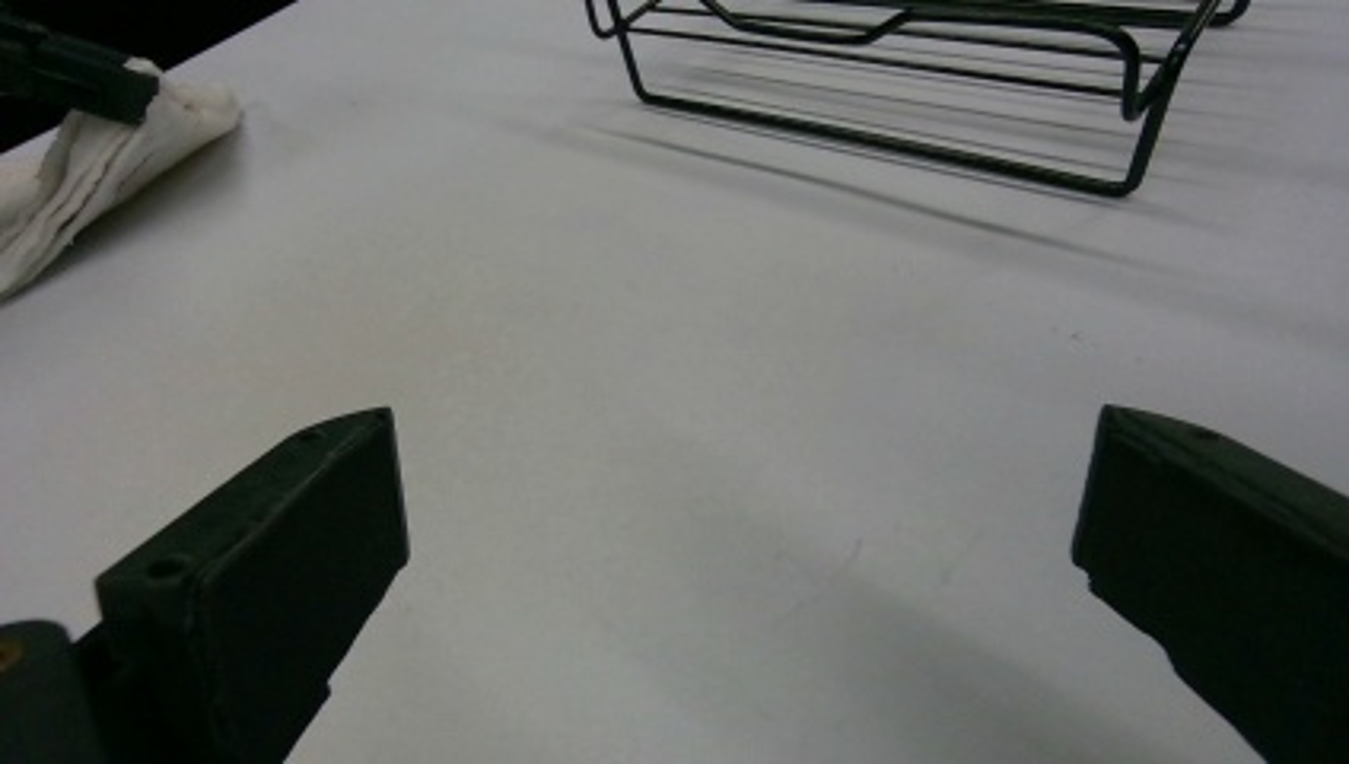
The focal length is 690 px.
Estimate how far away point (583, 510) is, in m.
0.17
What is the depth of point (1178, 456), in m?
0.07
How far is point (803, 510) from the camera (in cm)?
16.0
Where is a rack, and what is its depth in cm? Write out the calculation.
Location: (1029, 93)
Endpoints: (641, 98), (1169, 98)
Span in the image = 1169 - 641 = 528 px
Physical span ≈ 19.4 cm
Depth = focal length * physical span / span in the image = 690 * 19.4 / 528 = 25.4 cm
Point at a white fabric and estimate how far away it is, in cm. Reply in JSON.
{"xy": [106, 157], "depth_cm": 33.4}
